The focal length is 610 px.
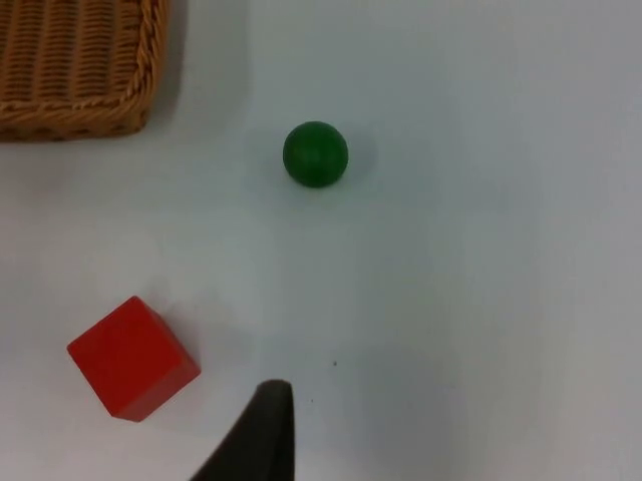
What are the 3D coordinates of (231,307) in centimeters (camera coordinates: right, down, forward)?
(-5.8, 3.2, 40.0)

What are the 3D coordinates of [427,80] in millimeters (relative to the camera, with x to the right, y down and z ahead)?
(80, -132, 455)

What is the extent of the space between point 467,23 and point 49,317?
36.9 centimetres

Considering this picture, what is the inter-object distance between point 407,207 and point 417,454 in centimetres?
16.2

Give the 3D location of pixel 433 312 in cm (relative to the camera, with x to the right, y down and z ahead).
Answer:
(7.4, 3.5, 39.6)

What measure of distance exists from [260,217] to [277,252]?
2.8 cm

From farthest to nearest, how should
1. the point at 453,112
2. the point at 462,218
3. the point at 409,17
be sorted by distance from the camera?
the point at 409,17
the point at 453,112
the point at 462,218

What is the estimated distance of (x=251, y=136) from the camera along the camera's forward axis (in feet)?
1.45

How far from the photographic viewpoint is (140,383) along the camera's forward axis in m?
0.34

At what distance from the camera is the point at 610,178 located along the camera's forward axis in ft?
1.40

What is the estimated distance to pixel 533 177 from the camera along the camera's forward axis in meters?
0.43

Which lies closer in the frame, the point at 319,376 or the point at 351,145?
the point at 319,376

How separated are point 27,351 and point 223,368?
0.12m

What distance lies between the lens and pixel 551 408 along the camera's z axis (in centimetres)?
37.5

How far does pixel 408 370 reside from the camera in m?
0.38

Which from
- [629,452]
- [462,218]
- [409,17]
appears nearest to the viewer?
[629,452]

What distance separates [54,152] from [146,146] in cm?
6.5

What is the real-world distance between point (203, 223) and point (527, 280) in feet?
0.72

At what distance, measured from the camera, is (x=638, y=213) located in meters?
0.42

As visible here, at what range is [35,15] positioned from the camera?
45.9cm

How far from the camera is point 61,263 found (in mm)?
412

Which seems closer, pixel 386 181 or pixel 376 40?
pixel 386 181
